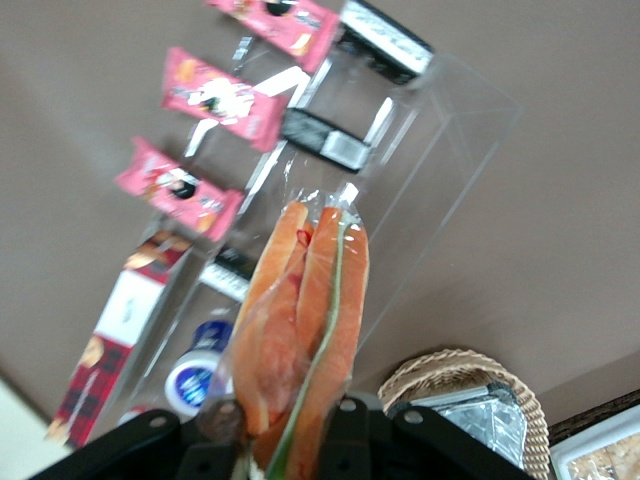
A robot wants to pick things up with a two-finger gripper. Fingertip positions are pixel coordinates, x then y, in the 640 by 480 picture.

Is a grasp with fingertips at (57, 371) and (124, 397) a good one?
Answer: No

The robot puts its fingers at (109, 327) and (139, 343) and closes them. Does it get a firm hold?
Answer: No

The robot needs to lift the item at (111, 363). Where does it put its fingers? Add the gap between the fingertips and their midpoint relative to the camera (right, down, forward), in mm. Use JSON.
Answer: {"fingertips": [[91, 330], [148, 356]], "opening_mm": 65, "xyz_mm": [-221, 112, 415]}

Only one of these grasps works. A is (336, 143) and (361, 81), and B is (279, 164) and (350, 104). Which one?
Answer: B

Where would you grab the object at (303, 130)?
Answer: [[310, 168], [336, 112]]

